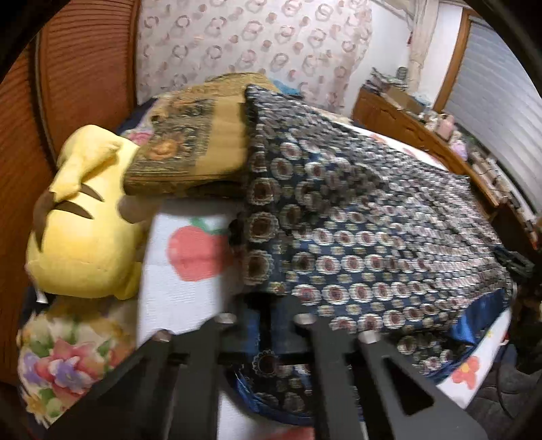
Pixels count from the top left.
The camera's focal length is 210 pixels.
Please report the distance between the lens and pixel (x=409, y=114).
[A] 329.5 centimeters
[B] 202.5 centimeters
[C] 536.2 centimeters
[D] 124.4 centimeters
[D]

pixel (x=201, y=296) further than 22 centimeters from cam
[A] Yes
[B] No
[B]

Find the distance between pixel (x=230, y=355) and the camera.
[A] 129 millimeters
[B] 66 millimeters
[B]

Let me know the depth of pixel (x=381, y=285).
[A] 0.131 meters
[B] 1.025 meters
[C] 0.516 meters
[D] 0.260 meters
[A]

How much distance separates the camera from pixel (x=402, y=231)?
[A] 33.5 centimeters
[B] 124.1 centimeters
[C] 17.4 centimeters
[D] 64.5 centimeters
[C]

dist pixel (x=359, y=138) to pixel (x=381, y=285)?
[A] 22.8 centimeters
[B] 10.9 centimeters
[A]

